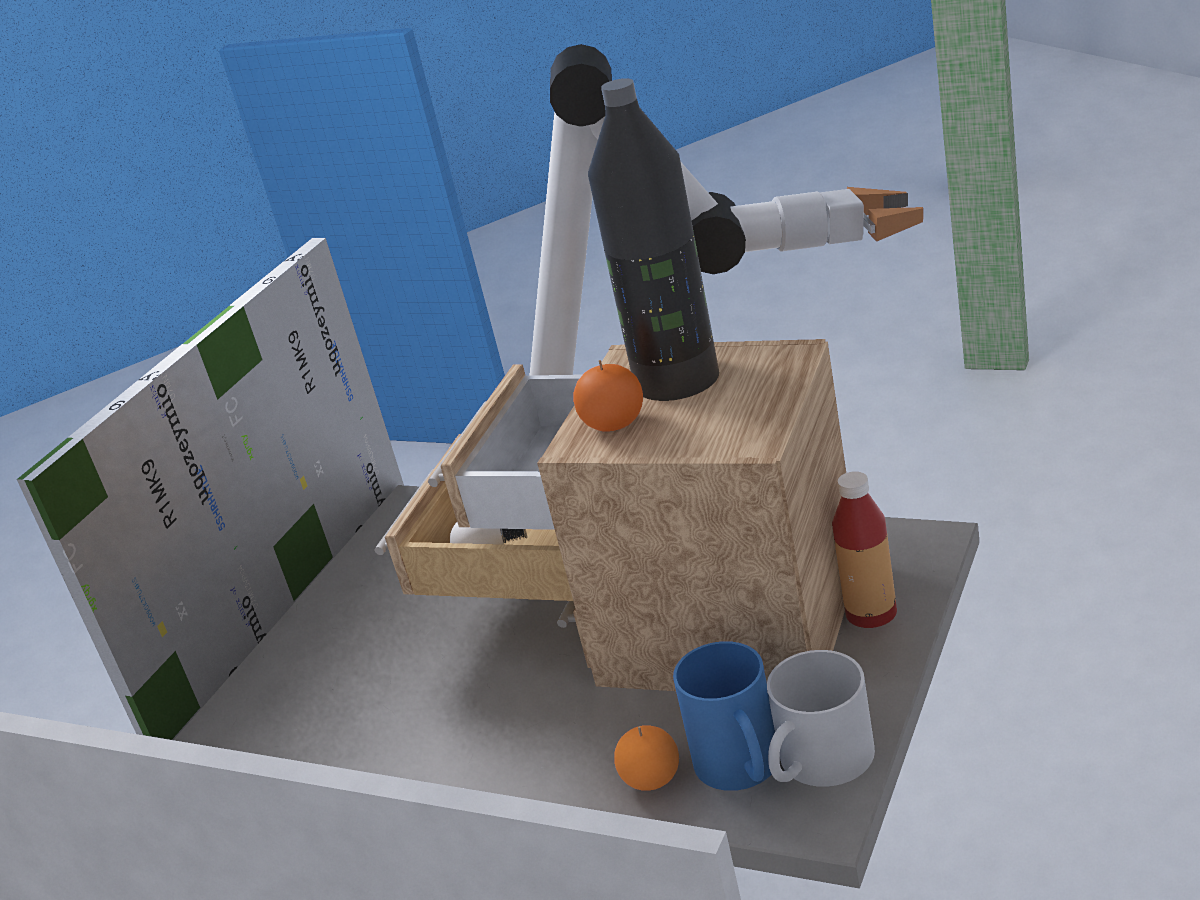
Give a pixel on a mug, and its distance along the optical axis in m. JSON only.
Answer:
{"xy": [728, 722], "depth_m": 1.382}

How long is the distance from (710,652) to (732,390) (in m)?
0.259

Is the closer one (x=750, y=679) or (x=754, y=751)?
(x=754, y=751)

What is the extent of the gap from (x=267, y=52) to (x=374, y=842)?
7.882 feet

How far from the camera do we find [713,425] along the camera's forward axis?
1450mm

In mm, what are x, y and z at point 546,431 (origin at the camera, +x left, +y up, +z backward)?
(59, 21, -1686)

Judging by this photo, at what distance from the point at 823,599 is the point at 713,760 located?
21.7 cm

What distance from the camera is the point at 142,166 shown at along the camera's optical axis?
418.7 cm

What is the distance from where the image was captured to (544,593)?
5.150ft

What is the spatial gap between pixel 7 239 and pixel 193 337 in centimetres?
269.5

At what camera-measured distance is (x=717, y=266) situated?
1.611 m

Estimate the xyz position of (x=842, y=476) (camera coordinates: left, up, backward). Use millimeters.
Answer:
(-245, -27, -1533)

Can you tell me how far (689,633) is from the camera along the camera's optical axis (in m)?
1.514

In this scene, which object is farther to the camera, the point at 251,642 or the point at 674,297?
the point at 251,642

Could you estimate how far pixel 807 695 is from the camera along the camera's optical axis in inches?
57.44

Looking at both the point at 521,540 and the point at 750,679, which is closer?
the point at 750,679

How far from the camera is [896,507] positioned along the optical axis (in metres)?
3.003

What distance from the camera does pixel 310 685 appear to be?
169.8cm
